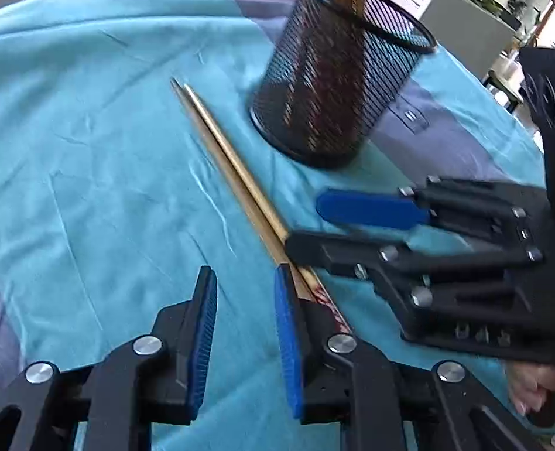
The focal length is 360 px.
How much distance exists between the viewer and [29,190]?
134 millimetres

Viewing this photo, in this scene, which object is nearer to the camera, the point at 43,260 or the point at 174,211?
the point at 43,260

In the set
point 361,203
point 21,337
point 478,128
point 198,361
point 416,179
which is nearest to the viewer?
point 198,361

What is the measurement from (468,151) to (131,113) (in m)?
0.311

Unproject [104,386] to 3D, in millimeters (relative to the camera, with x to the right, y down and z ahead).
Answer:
(-35, 35, 64)

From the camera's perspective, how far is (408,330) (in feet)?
0.367

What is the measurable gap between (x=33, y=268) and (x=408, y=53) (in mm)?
196

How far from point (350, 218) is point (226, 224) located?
6.7 centimetres

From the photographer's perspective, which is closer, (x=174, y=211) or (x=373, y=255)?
(x=373, y=255)

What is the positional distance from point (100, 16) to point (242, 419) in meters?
0.269

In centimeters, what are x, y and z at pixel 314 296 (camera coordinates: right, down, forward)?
(1.8, 3.3, 16.8)

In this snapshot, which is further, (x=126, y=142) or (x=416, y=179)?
(x=416, y=179)

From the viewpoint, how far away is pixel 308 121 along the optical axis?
19.9cm

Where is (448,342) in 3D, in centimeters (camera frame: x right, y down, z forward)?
(5.6, 3.9, 10.4)

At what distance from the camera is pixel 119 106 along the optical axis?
18.2cm

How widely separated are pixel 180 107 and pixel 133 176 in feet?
0.203

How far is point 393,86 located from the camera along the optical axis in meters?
0.179

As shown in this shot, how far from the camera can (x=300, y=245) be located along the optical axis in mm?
160

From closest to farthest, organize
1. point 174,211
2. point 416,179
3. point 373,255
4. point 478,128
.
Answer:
1. point 373,255
2. point 174,211
3. point 416,179
4. point 478,128

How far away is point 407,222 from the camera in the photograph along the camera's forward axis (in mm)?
180

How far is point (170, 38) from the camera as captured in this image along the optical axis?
23.1 cm

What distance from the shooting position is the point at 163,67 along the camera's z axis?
0.702ft

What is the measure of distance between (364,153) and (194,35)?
0.158 meters
